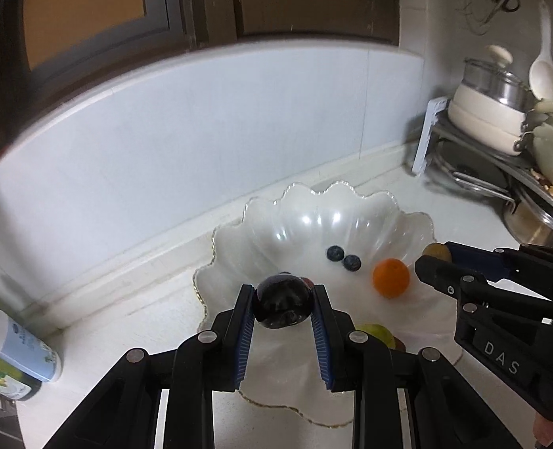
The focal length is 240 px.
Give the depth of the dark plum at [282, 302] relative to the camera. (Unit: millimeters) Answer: 106 mm
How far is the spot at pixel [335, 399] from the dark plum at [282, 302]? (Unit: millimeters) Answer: 131 mm
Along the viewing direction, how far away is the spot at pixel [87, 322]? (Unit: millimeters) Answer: 255 mm
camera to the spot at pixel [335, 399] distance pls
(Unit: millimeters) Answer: 160 mm
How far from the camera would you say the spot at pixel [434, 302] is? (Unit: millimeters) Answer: 218 mm
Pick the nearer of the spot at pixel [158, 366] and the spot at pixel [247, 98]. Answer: the spot at pixel [158, 366]
